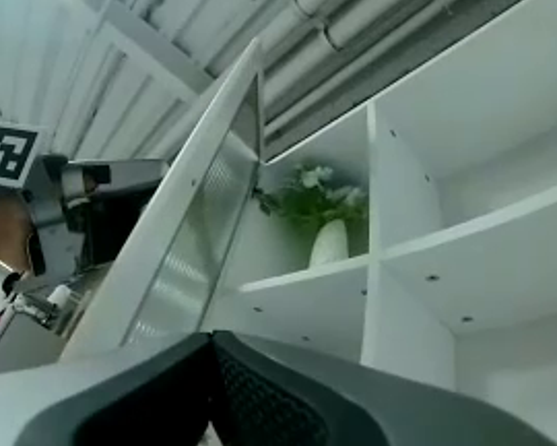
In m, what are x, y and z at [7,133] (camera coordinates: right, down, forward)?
(-0.244, -0.078, 0.209)

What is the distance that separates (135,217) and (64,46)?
82.82 inches

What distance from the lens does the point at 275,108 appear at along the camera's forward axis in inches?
50.89

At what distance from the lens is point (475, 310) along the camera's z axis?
0.380 m

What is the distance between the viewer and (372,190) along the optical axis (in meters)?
0.393

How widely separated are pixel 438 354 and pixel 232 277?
33.2cm

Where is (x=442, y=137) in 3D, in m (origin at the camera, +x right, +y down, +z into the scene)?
(0.306, -0.150, 0.546)

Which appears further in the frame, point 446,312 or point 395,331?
point 446,312

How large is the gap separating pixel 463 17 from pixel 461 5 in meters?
0.065

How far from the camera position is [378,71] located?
44.36 inches

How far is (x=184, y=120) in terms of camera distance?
1.410 meters

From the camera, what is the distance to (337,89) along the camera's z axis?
46.32 inches

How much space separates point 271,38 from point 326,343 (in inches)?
39.71

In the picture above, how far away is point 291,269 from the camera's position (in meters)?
0.648

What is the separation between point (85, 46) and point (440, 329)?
7.234ft

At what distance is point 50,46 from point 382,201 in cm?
233.4

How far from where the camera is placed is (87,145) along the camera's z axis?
230.1cm

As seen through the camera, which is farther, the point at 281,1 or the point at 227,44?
the point at 227,44

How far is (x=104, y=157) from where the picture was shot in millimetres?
2401

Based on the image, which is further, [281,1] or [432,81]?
[281,1]

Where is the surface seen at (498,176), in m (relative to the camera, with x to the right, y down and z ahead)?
(0.407, -0.075, 0.531)

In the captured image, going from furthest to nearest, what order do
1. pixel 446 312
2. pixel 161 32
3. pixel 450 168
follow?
pixel 161 32 > pixel 450 168 > pixel 446 312

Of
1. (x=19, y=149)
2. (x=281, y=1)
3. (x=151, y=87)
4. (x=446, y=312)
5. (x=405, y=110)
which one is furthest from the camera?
(x=151, y=87)
